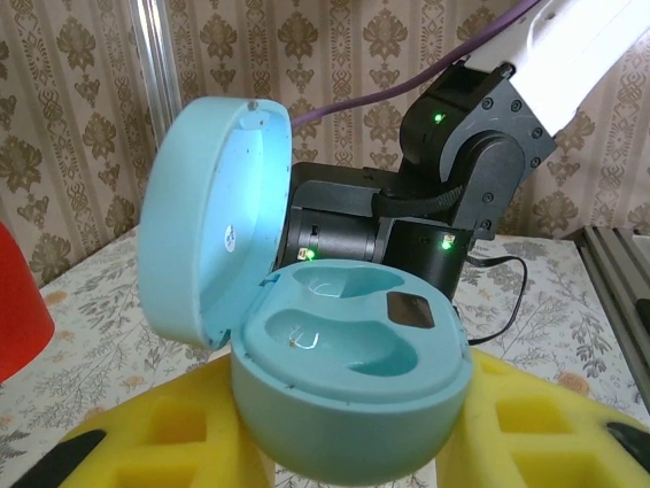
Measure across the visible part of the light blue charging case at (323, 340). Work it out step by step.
Physical size ≈ 7.0 cm
Opposite edges: (160, 149), (426, 461)
Size in the image = √((426 - 160)² + (461 - 149)²) = 410 px
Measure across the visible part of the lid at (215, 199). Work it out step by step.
Physical size ≈ 4.9 cm
Opposite edges: (188, 342), (235, 99)
Size in the image = √((235 - 188)² + (342 - 99)²) = 248 px
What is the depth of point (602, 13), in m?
0.240
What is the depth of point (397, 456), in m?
0.065
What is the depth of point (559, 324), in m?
0.498
